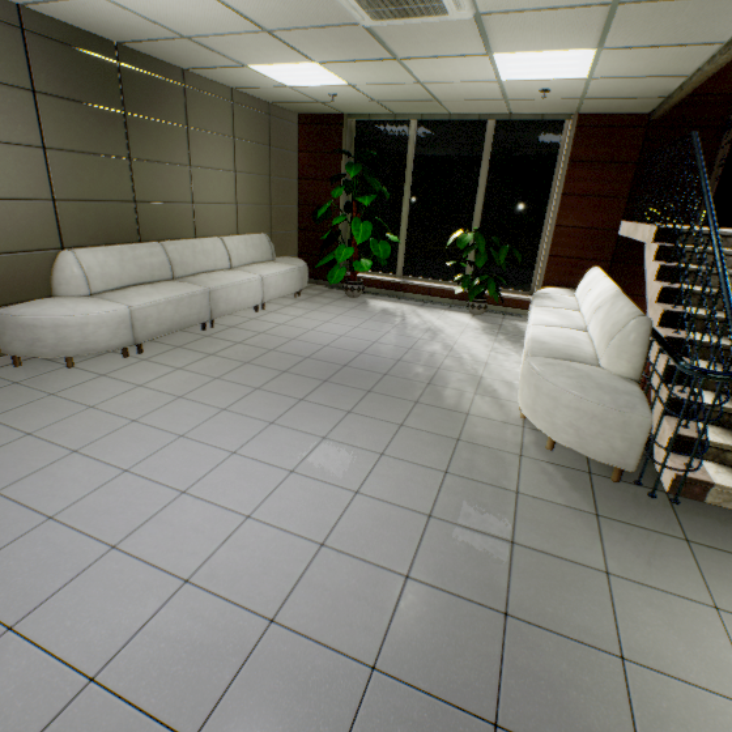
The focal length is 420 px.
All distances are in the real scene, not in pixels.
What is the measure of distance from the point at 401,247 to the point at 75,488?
6953 mm

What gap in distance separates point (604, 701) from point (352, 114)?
339 inches

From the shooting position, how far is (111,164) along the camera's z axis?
486cm

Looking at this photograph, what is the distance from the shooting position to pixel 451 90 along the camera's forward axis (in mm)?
5647

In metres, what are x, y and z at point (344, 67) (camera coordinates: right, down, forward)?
(-0.26, -3.59, 4.93)

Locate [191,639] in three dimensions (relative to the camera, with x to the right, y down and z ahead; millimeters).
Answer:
(-761, 1191, 1851)

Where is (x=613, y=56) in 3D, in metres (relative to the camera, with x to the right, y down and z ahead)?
(2.43, -3.03, 4.03)

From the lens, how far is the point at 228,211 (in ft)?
22.4

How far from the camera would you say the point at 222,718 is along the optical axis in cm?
159

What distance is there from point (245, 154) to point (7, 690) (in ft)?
23.5

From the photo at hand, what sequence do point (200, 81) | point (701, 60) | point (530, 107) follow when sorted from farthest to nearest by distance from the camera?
point (530, 107)
point (200, 81)
point (701, 60)

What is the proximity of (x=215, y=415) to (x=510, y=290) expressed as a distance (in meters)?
6.13

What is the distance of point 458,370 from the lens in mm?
4971

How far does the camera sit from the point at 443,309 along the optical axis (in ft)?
25.5

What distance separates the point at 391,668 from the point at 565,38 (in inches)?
193

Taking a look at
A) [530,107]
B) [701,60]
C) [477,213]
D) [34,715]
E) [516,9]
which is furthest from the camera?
[477,213]

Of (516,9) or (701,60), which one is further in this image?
(701,60)

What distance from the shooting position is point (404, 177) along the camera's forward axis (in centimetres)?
791

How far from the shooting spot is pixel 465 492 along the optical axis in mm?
2902

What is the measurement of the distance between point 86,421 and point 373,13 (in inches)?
159

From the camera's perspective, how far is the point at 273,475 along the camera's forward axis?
9.63ft

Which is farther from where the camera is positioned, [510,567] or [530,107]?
[530,107]

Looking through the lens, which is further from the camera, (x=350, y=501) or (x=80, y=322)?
(x=80, y=322)
